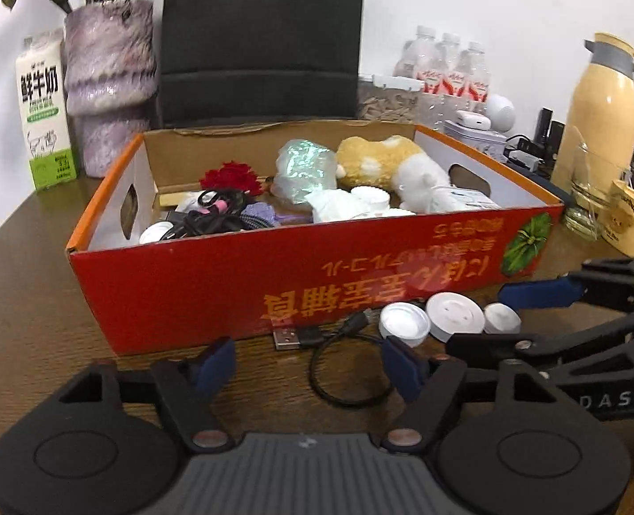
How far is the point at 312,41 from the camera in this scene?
0.355 m

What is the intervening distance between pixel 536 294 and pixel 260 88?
0.375m

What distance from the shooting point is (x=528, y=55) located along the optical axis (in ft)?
1.711

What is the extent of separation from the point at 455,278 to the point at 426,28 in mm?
478

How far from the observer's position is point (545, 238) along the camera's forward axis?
22.5 centimetres

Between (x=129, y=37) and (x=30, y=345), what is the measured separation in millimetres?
354

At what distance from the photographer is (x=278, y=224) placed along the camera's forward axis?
10.61 inches

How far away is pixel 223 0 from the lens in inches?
11.73

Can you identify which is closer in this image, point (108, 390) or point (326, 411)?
point (108, 390)

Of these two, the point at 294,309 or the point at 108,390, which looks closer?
the point at 108,390

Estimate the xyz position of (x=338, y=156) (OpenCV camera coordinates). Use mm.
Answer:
(23, -107, 339)

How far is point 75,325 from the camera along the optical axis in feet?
0.558

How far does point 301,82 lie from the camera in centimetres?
38.4

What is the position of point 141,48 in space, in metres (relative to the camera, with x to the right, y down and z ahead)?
(-0.218, -0.263, 0.311)

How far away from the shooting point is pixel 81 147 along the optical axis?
0.362 metres

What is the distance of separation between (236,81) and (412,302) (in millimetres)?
336

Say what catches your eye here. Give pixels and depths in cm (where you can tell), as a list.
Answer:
- milk carton [45, 110]: 30.1 cm
- black USB cable [342, 362]
- glass [590, 194]
- yellow mug [630, 220]
- flower vase [107, 83]: 30.0 cm
- yellow thermos [608, 105]

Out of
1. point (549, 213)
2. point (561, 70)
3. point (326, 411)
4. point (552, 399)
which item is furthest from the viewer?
point (561, 70)
